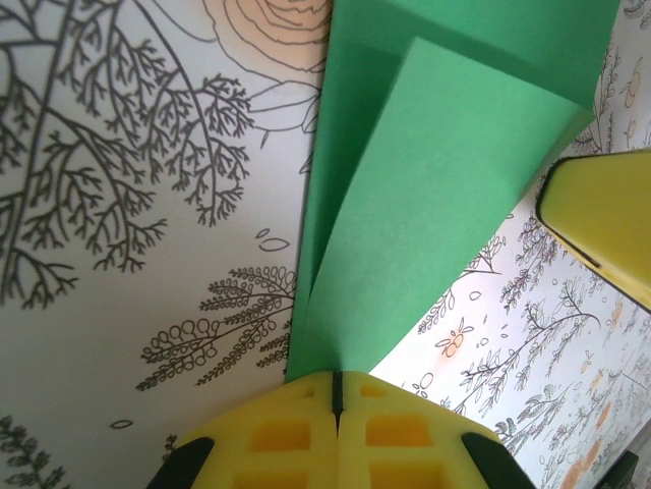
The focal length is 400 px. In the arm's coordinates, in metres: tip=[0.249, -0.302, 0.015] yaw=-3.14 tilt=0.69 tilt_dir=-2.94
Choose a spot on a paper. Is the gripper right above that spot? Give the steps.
Paper: pixel (427, 204)
Where the gripper would land: (331, 385)
Error right in the image: about 0.024 m
Error up in the image: about 0.043 m
Image right, in the arm's axes = (cos(yaw), sin(yaw)) = (cos(-3.14), sin(-3.14)) = (-1.000, -0.002)
Image up, in the arm's axes = (-sin(yaw), cos(yaw)) = (0.002, -1.000)
Move = error right * image right + error up * image up = 0.024 * (-1.000, -0.002) + 0.043 * (0.002, -1.000) = (-0.024, -0.043) m
Target = tip + move = (0.249, -0.302) + (-0.024, -0.043) = (0.225, -0.345) m
Distance to move = sqrt((-0.024)^2 + (-0.043)^2) = 0.049 m
Lined up (within 0.02 m)? 0.049 >= 0.02, so no
